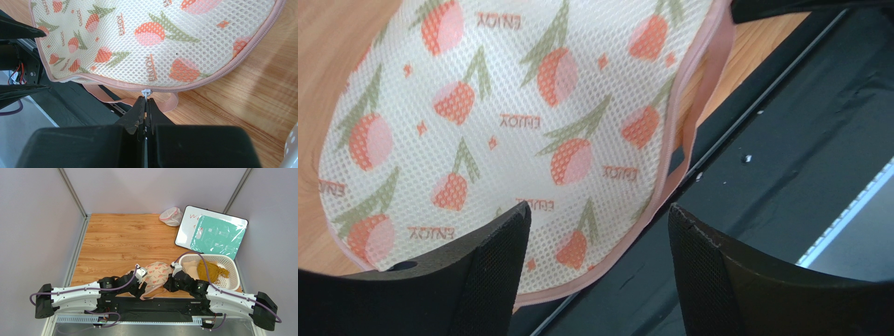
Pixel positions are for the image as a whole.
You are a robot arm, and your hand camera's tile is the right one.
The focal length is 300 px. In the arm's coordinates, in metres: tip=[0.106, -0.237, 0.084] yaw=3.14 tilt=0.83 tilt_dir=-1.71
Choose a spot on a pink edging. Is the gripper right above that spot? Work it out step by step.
Pink edging: at (689, 135)
Where the gripper would land: (592, 201)
Offset right in the picture ≈ 0.082 m
Offset up in the picture ≈ 0.042 m
Picture right, in the arm's axes = (cos(yaw), sin(yaw)) = (cos(3.14), sin(3.14)) = (-1.000, 0.002)
Picture up, in the arm's axes = (-sin(yaw), cos(yaw)) = (-0.002, -1.000)
Move = offset right × picture right + offset up × picture up = 0.082 × (-1.000, 0.002) + 0.042 × (-0.002, -1.000) = (-0.082, -0.042) m
Goal = tip + move = (0.106, -0.237) + (-0.082, -0.042) = (0.024, -0.279) m
Length of the move = √((-0.082)² + (-0.042)²) = 0.092 m
Lined up (within 0.02 m)? 0.092 ≥ 0.02, so no
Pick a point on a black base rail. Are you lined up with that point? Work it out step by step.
Black base rail: at (787, 140)
Where the gripper would land: (592, 201)
Offset right in the picture ≈ 0.167 m
Offset up in the picture ≈ 0.040 m
Picture right, in the arm's axes = (cos(yaw), sin(yaw)) = (cos(3.14), sin(3.14)) = (-1.000, 0.002)
Picture up, in the arm's axes = (-sin(yaw), cos(yaw)) = (-0.002, -1.000)
Move = offset right × picture right + offset up × picture up = 0.167 × (-1.000, 0.002) + 0.040 × (-0.002, -1.000) = (-0.167, -0.040) m
Goal = tip + move = (0.106, -0.237) + (-0.167, -0.040) = (-0.061, -0.277) m
Length of the move = √((-0.167)² + (-0.040)²) = 0.172 m
Lined up (within 0.02 m)? 0.172 ≥ 0.02, so no
